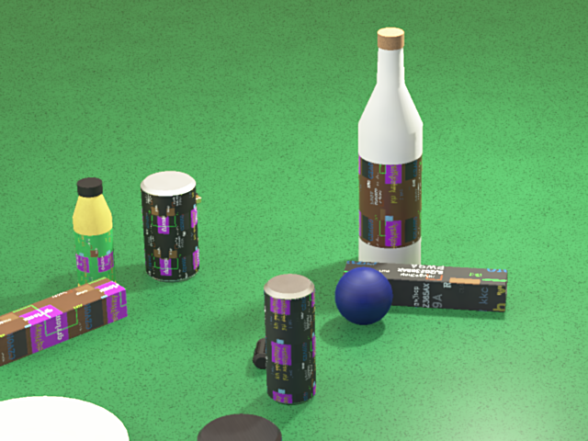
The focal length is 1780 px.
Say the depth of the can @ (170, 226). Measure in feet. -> approx. 7.0 ft
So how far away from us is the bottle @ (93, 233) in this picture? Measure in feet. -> approx. 6.9 ft
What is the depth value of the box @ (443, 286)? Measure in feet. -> approx. 6.8 ft
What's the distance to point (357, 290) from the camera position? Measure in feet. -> approx. 6.6 ft
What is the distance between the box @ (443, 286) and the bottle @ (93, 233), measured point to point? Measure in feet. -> approx. 1.4 ft
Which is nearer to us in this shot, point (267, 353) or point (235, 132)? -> point (267, 353)
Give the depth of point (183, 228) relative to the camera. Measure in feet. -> approx. 7.0 ft
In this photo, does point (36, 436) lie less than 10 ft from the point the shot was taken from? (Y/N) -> Y
